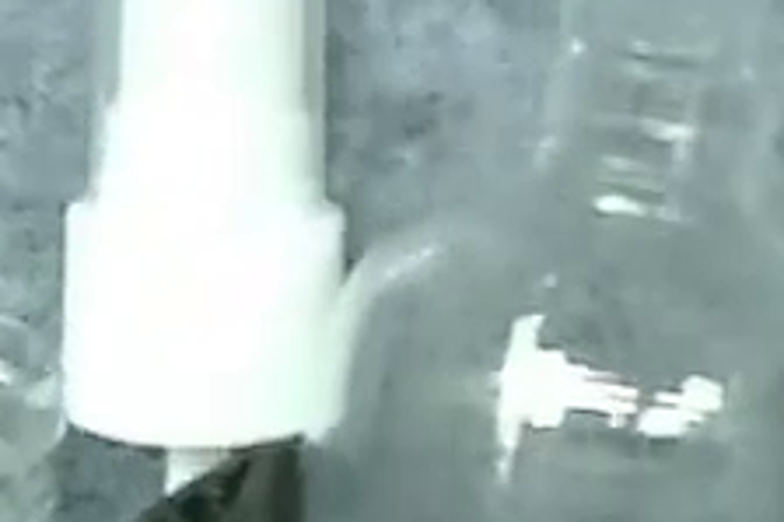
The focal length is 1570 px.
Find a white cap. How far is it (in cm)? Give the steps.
Position in the image: (208, 229)
Opposite edges: (94, 170), (321, 179)
Size in the image = sqrt((321 - 94)**2 + (179 - 170)**2) = 227 px
True size ~ 1.8 cm
Distance = focal length * true size / size in the image = 1570 * 1.8 / 227 = 12.4 cm
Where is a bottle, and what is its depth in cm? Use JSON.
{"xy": [582, 457], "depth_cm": 12.6}
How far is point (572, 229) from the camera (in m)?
0.127
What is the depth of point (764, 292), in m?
0.127
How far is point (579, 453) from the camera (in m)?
0.126
